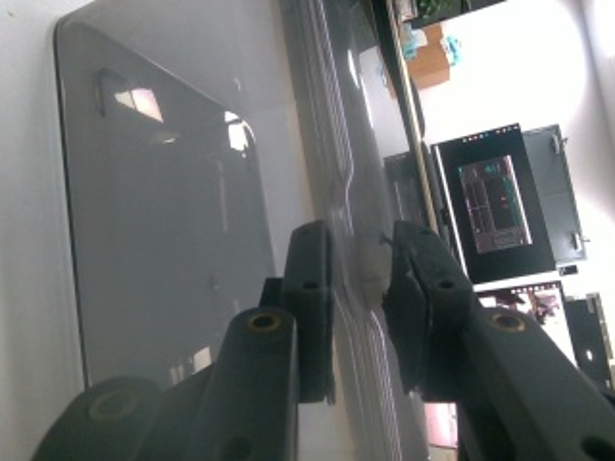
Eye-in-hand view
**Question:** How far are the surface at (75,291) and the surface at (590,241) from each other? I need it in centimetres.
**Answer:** Straight line: 431.7cm.

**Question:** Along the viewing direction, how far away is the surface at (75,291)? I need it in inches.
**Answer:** Its depth is about 5.8in.

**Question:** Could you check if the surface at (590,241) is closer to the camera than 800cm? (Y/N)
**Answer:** Y

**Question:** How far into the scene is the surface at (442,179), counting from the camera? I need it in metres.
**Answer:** The camera is 1.726m from the surface at (442,179).

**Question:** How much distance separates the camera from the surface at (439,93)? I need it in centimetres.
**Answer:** 391.4cm or so.

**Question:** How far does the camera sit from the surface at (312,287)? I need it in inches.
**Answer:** The depth is 3.1in.

